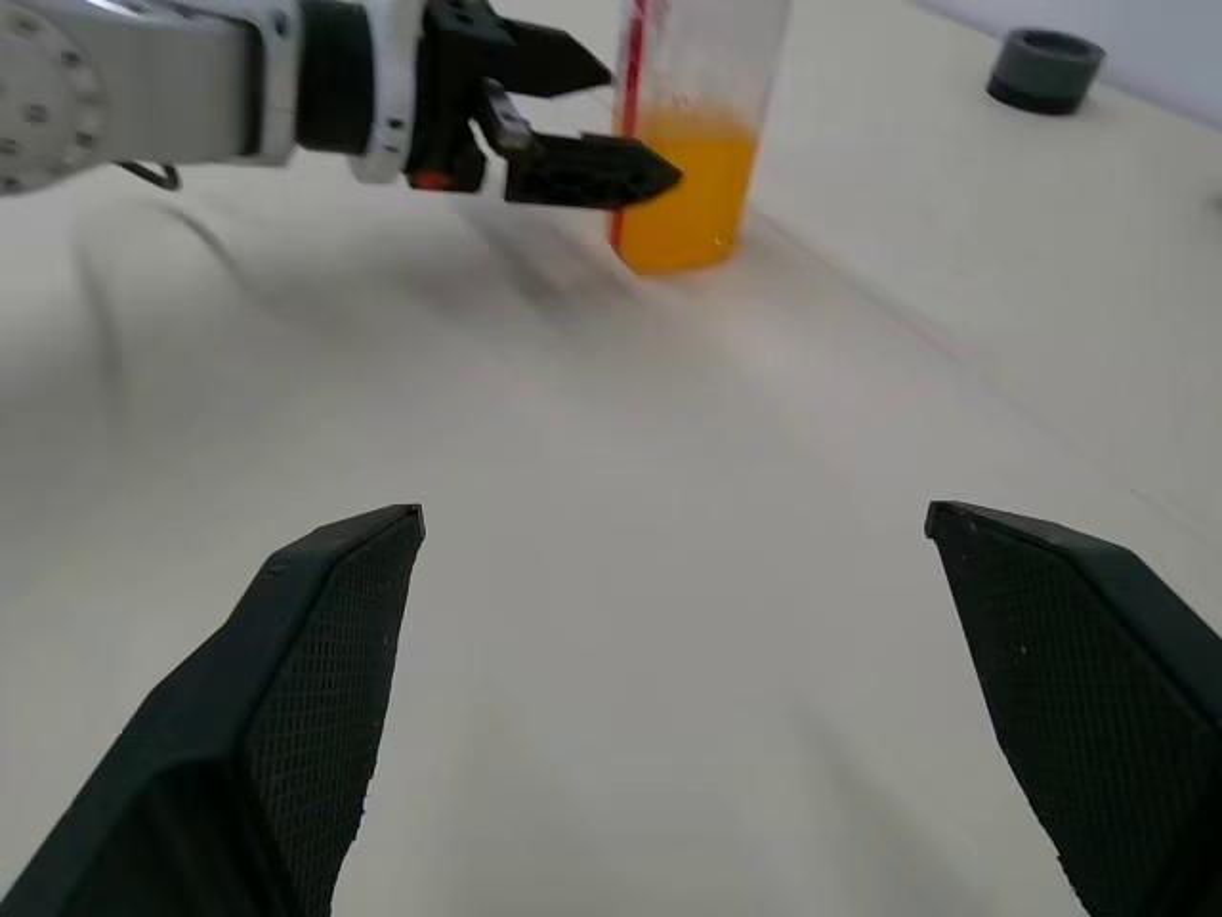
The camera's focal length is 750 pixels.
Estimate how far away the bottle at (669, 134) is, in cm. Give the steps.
Actual size ≈ 6.1 cm
Edge pixels: (617, 131), (758, 140)
Size in pixels = √((758 − 617)² + (140 − 131)²) = 141 px
Distance from the camera = focal length × actual size ÷ size in pixels = 750 × 6.1 ÷ 141 = 32.4 cm
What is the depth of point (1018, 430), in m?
0.28
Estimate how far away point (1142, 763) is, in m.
0.06
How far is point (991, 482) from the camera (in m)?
0.26
